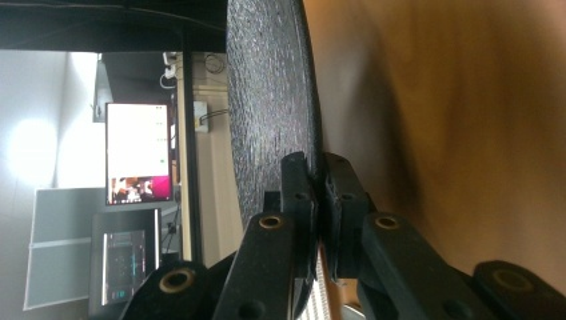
Of pixel x=325, y=220 and pixel x=22, y=248, which one is farther from the camera? Pixel x=22, y=248, I'd say.
Of pixel x=8, y=147 and pixel x=527, y=212, which one is farther from the camera? Pixel x=8, y=147, I'd say.
Of pixel x=150, y=218 and pixel x=20, y=199, which one is farther from the camera? Pixel x=20, y=199, I'd say.
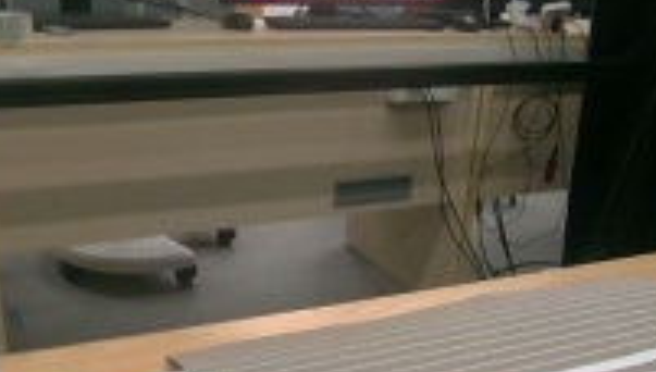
Of pixel x=628, y=148 and pixel x=76, y=262, which one is farther from the camera? Pixel x=76, y=262, I'd say.
Of pixel x=226, y=236 and pixel x=354, y=181, which one is farther from the camera? Pixel x=226, y=236, I'd say.
Of pixel x=314, y=47 and pixel x=419, y=259, which one is farther from the camera? Pixel x=419, y=259, I'd say.
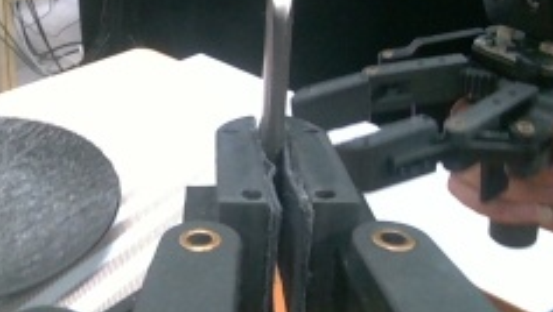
Of pixel x=92, y=234 and the handle @ x=281, y=61, which one is farther from the camera? Pixel x=92, y=234, I'd say.
Of pixel x=390, y=152 and pixel x=313, y=15, which one is farther from the camera? Pixel x=313, y=15, I'd say.
Of pixel x=127, y=145 and pixel x=299, y=266, which one is farther from the camera? Pixel x=127, y=145, I'd say.
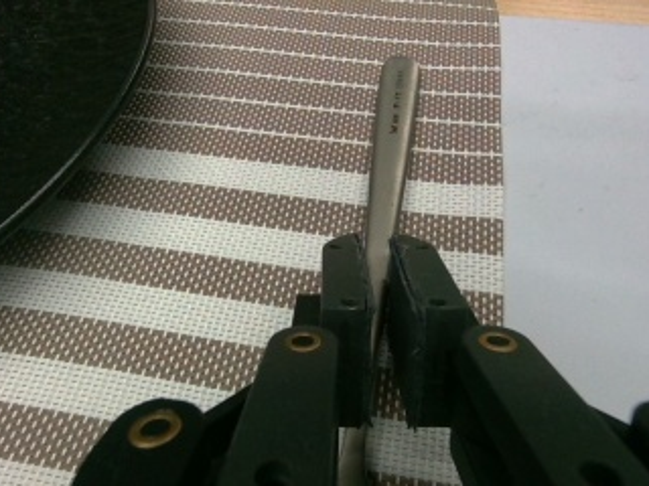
Of pixel x=617, y=77 and pixel x=382, y=215, which one is farther from the camera? Pixel x=617, y=77, I'd say.
Of pixel x=619, y=361 and the striped mat @ x=244, y=203, which one is farther from the camera? The striped mat @ x=244, y=203, I'd say.
Of pixel x=412, y=53 and pixel x=461, y=205, which one is farther from the camera? Pixel x=412, y=53, I'd say.
